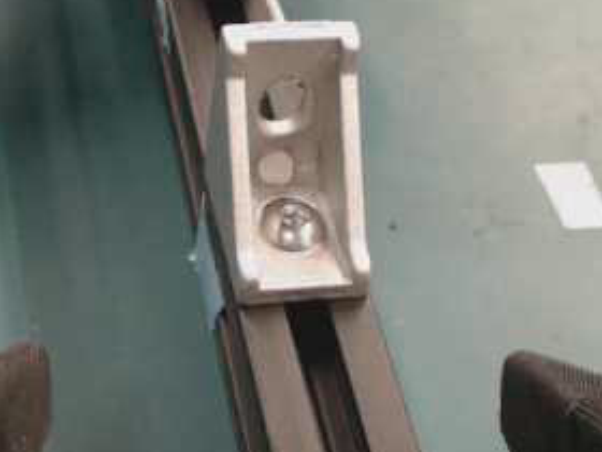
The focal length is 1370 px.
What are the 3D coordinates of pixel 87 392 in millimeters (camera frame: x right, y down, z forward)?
(-35, 27, 221)

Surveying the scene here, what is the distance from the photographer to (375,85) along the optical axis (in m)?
0.287

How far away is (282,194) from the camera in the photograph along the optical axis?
0.199 metres

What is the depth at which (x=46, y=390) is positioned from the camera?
0.537ft

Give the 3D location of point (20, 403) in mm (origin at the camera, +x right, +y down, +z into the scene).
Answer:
(-31, 20, 150)

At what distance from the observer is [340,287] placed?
190 millimetres

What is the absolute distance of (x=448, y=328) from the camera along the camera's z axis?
24.2 centimetres

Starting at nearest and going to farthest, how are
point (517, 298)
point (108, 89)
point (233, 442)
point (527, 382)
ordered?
point (527, 382) → point (233, 442) → point (517, 298) → point (108, 89)

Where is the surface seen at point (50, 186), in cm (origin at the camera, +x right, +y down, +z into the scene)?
(-4.6, -0.7, 25.3)

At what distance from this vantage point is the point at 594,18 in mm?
313

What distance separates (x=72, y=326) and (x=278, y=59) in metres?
0.067

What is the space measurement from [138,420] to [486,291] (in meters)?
0.070

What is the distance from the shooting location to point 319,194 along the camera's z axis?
7.89 inches

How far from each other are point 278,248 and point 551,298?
0.076 m

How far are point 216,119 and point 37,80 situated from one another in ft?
0.297

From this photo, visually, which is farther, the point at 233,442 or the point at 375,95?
the point at 375,95

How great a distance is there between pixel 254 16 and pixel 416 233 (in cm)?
5.3

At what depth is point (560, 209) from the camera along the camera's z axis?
0.267 metres

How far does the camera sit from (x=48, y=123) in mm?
265

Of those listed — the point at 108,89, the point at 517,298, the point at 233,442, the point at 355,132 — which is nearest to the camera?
the point at 355,132

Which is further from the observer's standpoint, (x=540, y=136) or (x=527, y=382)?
(x=540, y=136)

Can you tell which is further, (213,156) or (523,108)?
(523,108)

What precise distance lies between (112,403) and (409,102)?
9.9 centimetres
